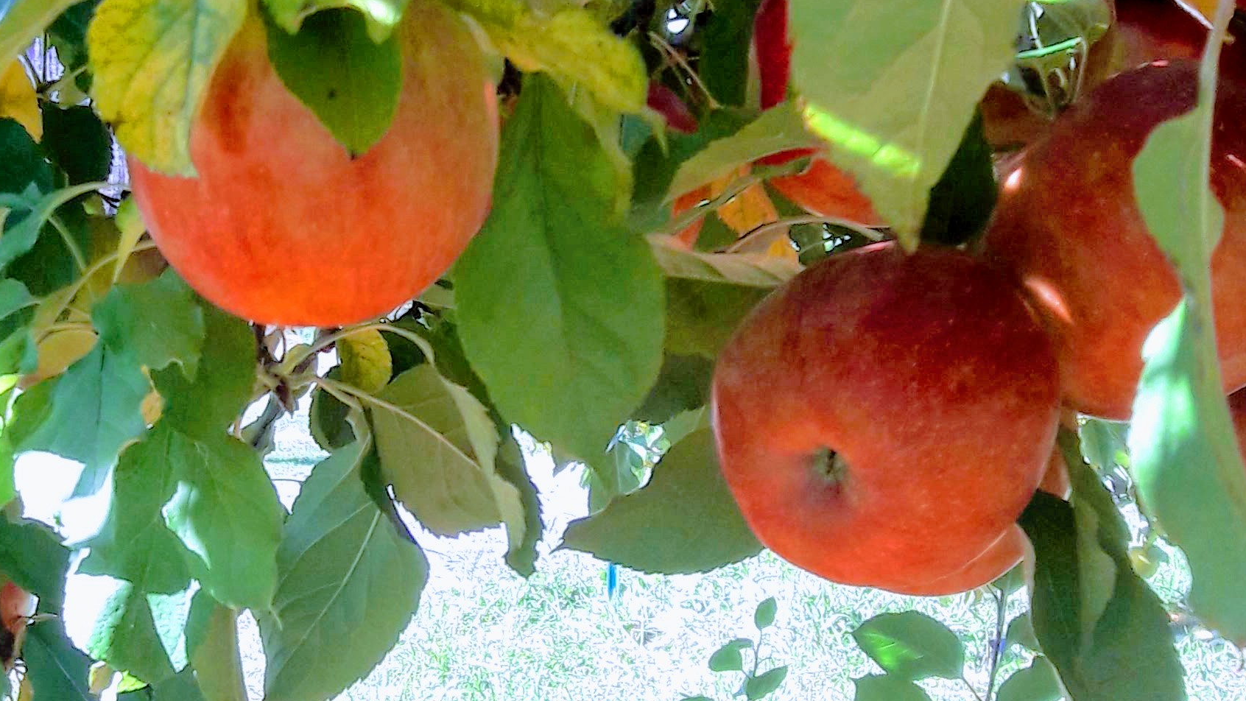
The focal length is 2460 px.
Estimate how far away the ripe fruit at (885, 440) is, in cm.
55.5
